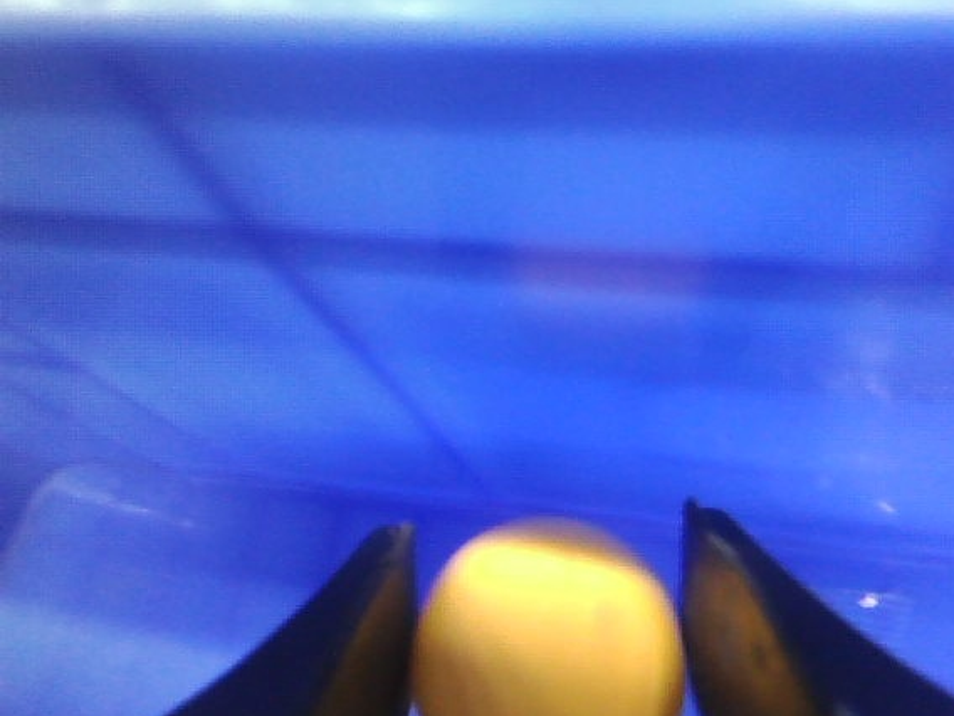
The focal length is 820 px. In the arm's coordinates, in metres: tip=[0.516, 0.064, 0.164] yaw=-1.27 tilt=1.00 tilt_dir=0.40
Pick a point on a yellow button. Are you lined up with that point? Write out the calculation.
Yellow button: pixel (551, 642)
Going straight down, the gripper lands at: (548, 579)
Offset right in the picture ≈ 0.002 m
Offset up in the picture ≈ -0.012 m
Picture right, in the arm's axes = (cos(yaw), sin(yaw)) = (cos(-1.27), sin(-1.27)) = (0.296, -0.955)
Picture up, in the arm's axes = (-sin(yaw), cos(yaw)) = (0.955, 0.296)
Move = offset right × picture right + offset up × picture up = 0.002 × (0.296, -0.955) + (-0.012) × (0.955, 0.296) = (-0.011, -0.005) m
New position = tip + move = (0.516, 0.064) + (-0.011, -0.005) = (0.505, 0.059) m
Distance to move = √((-0.011)² + (-0.005)²) = 0.012 m
Lined up (within 0.02 m)? 0.012 < 0.02, so yes
